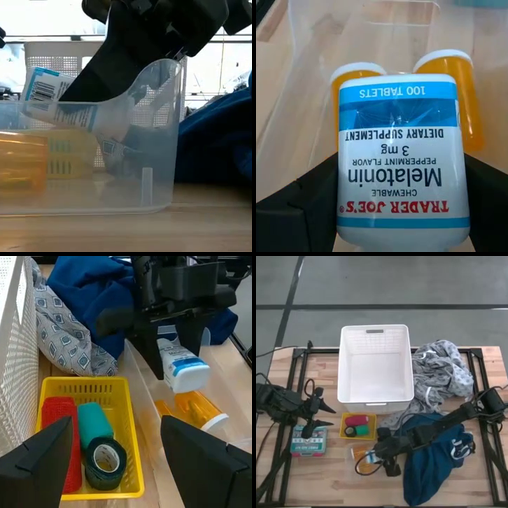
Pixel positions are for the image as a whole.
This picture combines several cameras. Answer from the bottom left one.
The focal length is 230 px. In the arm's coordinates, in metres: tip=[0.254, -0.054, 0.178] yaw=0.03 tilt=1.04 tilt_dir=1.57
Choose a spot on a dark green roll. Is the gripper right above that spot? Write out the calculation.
Dark green roll: at (105, 460)
Where the gripper would land: (101, 498)
Gap right in the image: about 0.006 m
Gap up in the image: about 0.042 m
Image right, in the arm's axes = (cos(yaw), sin(yaw)) = (cos(0.03), sin(0.03)) = (1.000, 0.030)
Image up, in the arm's axes = (-sin(yaw), cos(yaw)) = (-0.030, 1.000)
Move = gap right * image right + gap up * image up = 0.006 * (1.000, 0.030) + 0.042 * (-0.030, 1.000) = (0.005, 0.042) m
Target = tip + move = (0.254, -0.054) + (0.005, 0.042) = (0.259, -0.012) m
Distance to move = sqrt(0.005^2 + 0.042^2) = 0.042 m
Lined up (within 0.02 m)? 0.042 >= 0.02, so no
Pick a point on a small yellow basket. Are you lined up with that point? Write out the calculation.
Small yellow basket: at (131, 432)
Where the gripper would land: (101, 498)
Gap right in the image: about 0.036 m
Gap up in the image: about 0.069 m
Image right, in the arm's axes = (cos(yaw), sin(yaw)) = (cos(0.03), sin(0.03)) = (1.000, 0.030)
Image up, in the arm's axes = (-sin(yaw), cos(yaw)) = (-0.030, 1.000)
Move = gap right * image right + gap up * image up = 0.036 * (1.000, 0.030) + 0.069 * (-0.030, 1.000) = (0.034, 0.070) m
Target = tip + move = (0.254, -0.054) + (0.034, 0.070) = (0.288, 0.016) m
Distance to move = sqrt(0.034^2 + 0.070^2) = 0.078 m
Lined up (within 0.02 m)? 0.078 >= 0.02, so no
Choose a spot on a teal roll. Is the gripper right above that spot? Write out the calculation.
Teal roll: at (94, 420)
Where the gripper would land: (101, 498)
Gap right in the image: about -0.007 m
Gap up in the image: about 0.091 m
Image right, in the arm's axes = (cos(yaw), sin(yaw)) = (cos(0.03), sin(0.03)) = (1.000, 0.030)
Image up, in the arm's axes = (-sin(yaw), cos(yaw)) = (-0.030, 1.000)
Move = gap right * image right + gap up * image up = -0.007 * (1.000, 0.030) + 0.091 * (-0.030, 1.000) = (-0.010, 0.091) m
Target = tip + move = (0.254, -0.054) + (-0.010, 0.091) = (0.244, 0.037) m
Distance to move = sqrt((-0.010)^2 + 0.091^2) = 0.092 m
Lined up (within 0.02 m)? 0.092 >= 0.02, so no
